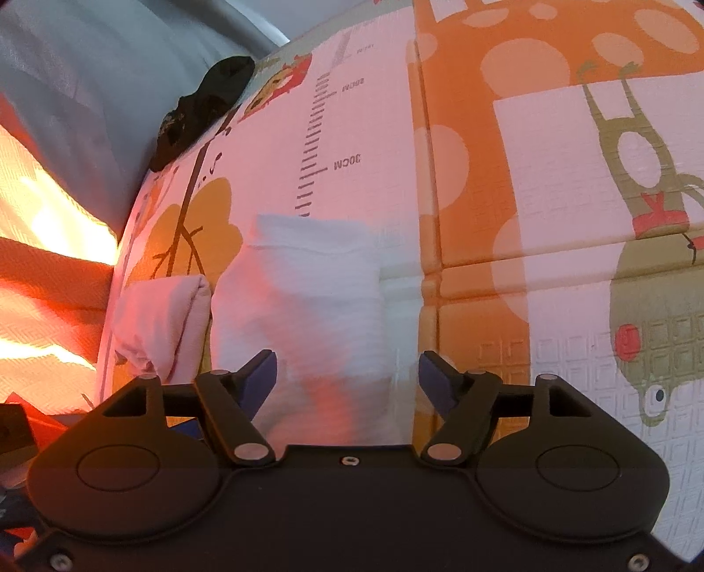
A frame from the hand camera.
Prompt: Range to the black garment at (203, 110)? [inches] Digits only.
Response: 21.3

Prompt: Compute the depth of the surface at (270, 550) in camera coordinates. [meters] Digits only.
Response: 0.033

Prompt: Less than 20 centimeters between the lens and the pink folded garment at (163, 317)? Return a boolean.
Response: false

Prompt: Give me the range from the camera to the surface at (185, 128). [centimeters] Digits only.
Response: 55.7

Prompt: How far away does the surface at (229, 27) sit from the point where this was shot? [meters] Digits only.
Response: 1.046

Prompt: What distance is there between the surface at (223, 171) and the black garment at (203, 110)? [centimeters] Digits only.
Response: 25.7

